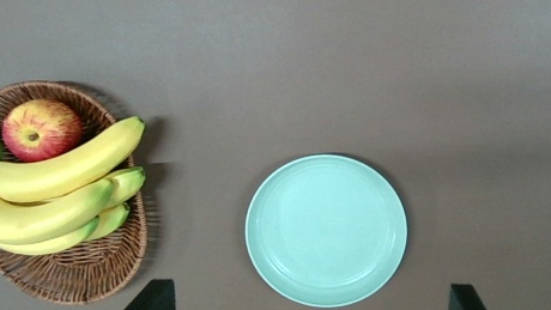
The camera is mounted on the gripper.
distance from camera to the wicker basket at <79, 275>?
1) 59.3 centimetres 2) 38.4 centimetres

1)

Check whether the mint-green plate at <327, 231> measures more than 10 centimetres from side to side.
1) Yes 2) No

1)

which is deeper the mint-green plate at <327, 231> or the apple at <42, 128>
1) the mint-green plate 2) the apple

1)

